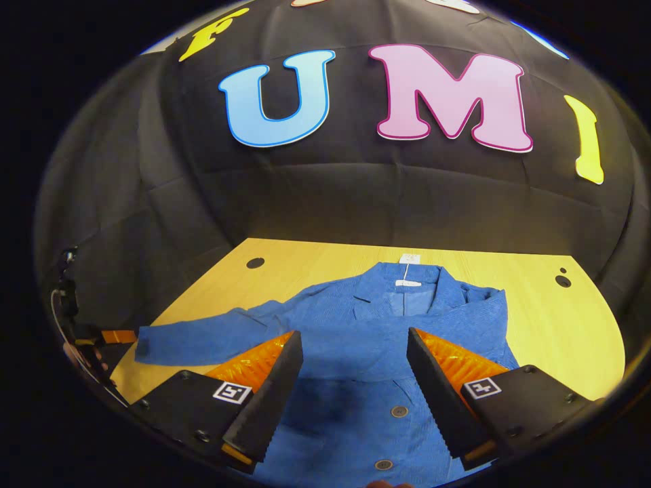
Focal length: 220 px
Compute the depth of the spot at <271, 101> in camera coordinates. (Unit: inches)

Estimated at 16.9 inches.

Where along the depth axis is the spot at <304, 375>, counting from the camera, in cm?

25.9 centimeters.

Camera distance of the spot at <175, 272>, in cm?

About 76.1 centimeters from the camera.

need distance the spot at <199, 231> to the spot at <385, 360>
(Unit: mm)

Straight line: 823 millimeters.

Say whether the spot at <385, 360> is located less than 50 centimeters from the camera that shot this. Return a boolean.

true

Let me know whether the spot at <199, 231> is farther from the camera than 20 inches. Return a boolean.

true

